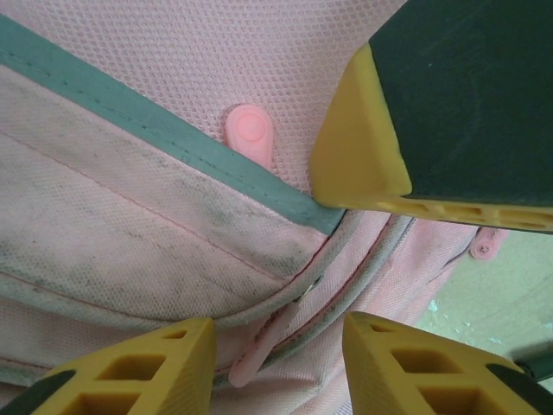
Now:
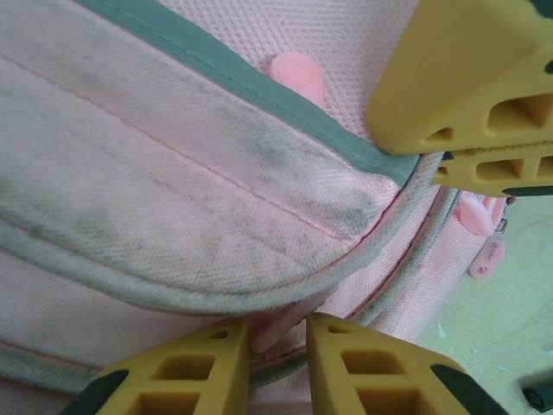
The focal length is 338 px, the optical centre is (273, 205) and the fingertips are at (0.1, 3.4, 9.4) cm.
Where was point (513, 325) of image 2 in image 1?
[511, 297]
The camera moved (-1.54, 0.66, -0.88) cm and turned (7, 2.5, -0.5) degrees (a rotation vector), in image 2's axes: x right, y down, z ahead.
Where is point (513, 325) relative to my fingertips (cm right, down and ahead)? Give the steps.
Match in image 1: (511, 297)
Lens distortion: small
Corrected for the turn = (511, 297) rotated by (-7, -2.5, 0.5) degrees = (498, 342)
Parallax in y = 342 − 325 = 17 px
Pixels from centre = 342 − 205 = 137 px
Depth = (focal length × move down − pixels from centre × move ahead) / parallax = (338 × 0.66 − 137 × (-0.88)) / 17 = (223.08 − (-120.56)) / 17 = 343.64 / 17 = 20.2 cm
Right of the camera ≈ 14.6 cm
Down from the camera ≈ 7.3 cm
Offset = (right, down, depth) − fingertips = (14.6, 7.3, 20.2) − (0.1, 3.4, 9.4) = (14.5, 3.9, 10.8) cm
Between the fingers? no
